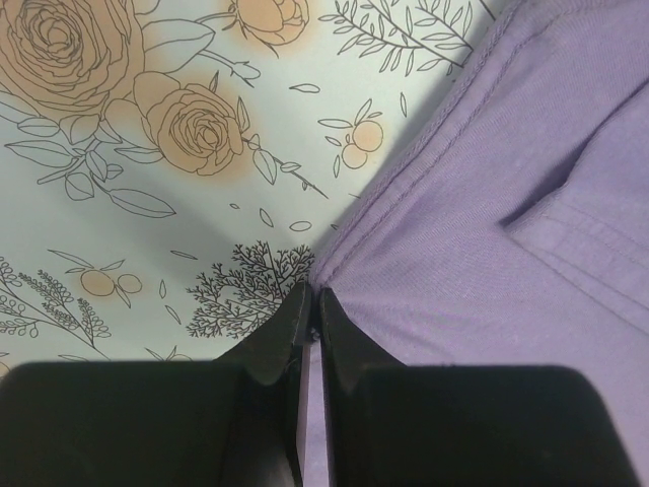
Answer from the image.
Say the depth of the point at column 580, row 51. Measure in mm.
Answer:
The z-distance from the camera to the point at column 580, row 51 is 117 mm.
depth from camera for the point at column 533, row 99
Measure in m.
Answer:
The point at column 533, row 99 sits 0.123 m from the camera.
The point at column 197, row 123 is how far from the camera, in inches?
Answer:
The distance from the camera to the point at column 197, row 123 is 4.6 in.
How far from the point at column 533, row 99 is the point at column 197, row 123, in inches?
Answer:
Going straight from the point at column 197, row 123 to the point at column 533, row 99 covers 4.1 in.
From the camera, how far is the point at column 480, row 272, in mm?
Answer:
Along the camera's viewing axis, the point at column 480, row 272 is 152 mm out.
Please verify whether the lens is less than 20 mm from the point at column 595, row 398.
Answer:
no
